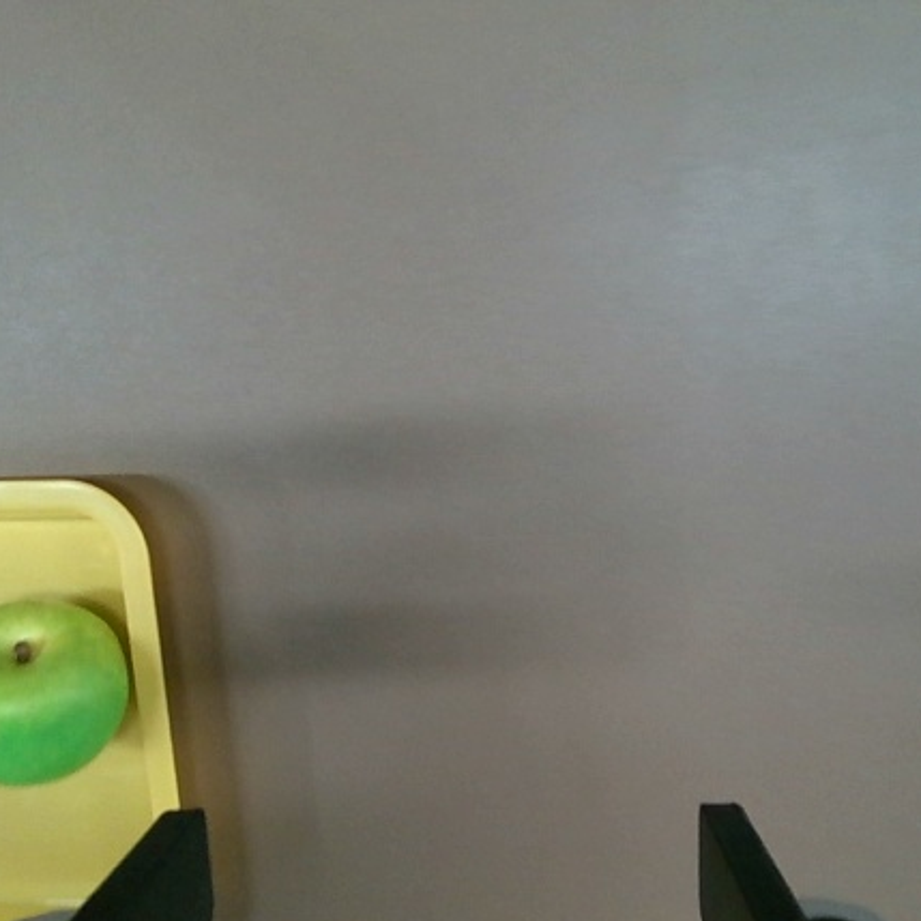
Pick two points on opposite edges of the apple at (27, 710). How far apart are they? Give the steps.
True size ≈ 7.9 cm
Endpoints: (27, 600), (27, 782)
Size in pixels = 782 − 600 = 182 px
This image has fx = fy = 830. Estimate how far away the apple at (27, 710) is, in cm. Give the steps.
Depth = focal length × true size ÷ size in pixels = 830 × 7.9 ÷ 182 = 36.0 cm
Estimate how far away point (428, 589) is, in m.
0.40
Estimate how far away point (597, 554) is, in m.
0.39
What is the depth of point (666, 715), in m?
0.40
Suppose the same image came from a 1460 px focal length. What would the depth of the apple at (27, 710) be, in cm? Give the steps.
Depth = focal length × true size ÷ size in pixels = 1460 × 7.9 ÷ 182 = 63.4 cm
